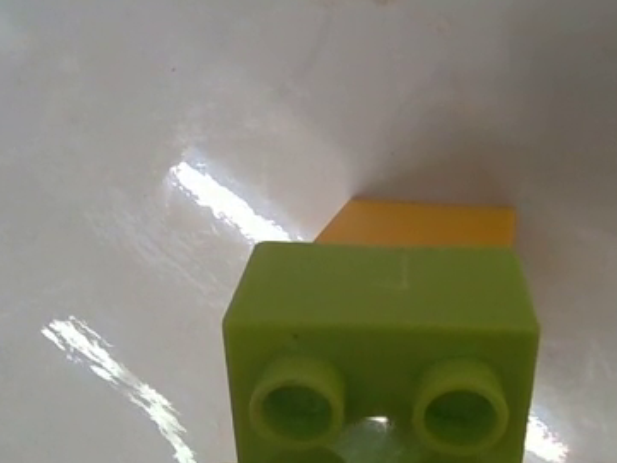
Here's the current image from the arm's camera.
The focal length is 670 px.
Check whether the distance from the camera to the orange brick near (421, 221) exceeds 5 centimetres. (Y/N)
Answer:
Y
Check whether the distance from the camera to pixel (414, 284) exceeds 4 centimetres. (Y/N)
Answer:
Y
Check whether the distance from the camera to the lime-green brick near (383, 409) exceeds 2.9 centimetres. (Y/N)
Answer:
Y
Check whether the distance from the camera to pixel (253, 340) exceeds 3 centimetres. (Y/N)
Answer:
Y
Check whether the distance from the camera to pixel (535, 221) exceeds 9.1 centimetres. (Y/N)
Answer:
Y
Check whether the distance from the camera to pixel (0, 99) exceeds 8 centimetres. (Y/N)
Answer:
Y
